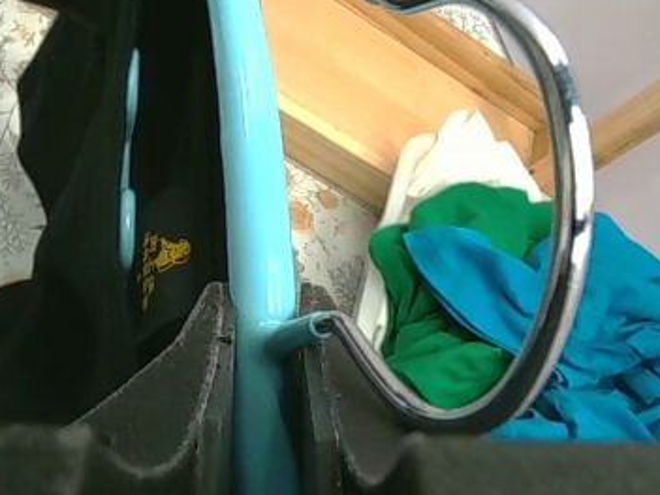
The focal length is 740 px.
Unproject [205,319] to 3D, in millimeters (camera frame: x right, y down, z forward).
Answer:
(-20, 11, 119)

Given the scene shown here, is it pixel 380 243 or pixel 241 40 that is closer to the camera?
pixel 241 40

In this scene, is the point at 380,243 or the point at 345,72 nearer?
the point at 380,243

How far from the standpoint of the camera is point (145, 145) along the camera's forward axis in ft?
0.688

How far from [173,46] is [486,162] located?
42.9 centimetres

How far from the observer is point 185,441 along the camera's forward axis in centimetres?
7.2

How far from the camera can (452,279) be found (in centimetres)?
46.8

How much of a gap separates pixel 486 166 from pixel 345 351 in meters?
0.519

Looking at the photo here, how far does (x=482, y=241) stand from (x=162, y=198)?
1.004ft

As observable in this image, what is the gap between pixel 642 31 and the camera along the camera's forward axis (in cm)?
78.5

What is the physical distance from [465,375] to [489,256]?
0.074m

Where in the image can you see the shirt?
(83,123)

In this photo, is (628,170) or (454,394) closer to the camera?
(454,394)

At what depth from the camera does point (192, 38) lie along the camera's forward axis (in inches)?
8.18

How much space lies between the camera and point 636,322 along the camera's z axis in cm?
50.3

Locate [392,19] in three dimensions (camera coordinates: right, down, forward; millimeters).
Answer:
(65, -240, 773)

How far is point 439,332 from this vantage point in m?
0.478

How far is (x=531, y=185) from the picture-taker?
2.045 feet
